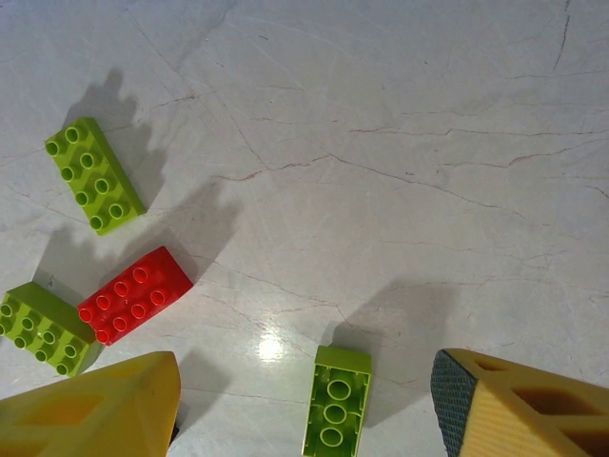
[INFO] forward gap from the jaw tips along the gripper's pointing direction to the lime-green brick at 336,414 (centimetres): 7.8
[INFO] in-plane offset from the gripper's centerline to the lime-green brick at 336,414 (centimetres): 1.9 right / 11.9 down
